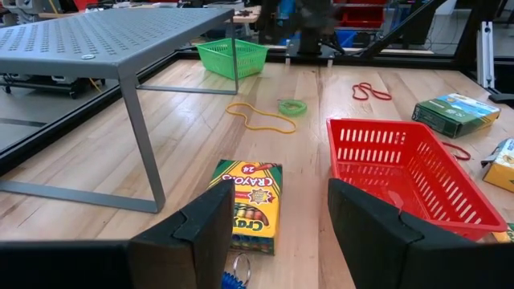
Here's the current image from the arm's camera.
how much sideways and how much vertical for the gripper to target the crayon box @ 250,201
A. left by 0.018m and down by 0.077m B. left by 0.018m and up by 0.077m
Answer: A
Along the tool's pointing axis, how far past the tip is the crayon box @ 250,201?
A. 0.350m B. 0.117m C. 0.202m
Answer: B
